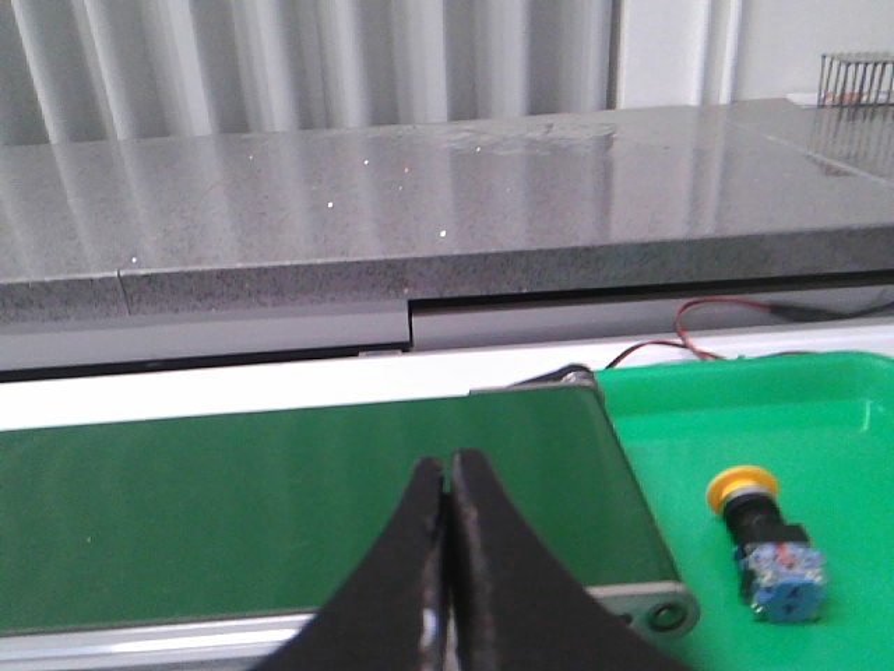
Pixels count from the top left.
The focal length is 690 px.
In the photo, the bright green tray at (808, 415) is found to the right of the gripper.
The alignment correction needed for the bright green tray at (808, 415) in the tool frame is 250 mm right and 162 mm down.
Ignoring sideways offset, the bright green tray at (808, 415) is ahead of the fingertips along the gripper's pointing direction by 334 mm.
